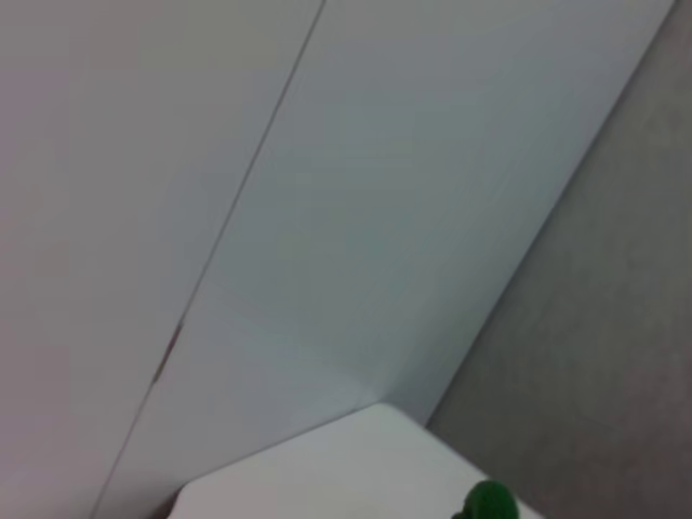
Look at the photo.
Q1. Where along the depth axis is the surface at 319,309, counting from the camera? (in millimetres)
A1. about 537 mm

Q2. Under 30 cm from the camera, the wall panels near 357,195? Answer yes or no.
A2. no

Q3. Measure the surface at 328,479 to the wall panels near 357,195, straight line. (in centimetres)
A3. about 27.3 cm

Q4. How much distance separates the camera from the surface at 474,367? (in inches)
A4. about 41.4 in

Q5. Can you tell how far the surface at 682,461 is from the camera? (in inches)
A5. about 36.4 in

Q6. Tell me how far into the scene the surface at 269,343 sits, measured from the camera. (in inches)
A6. about 19.6 in

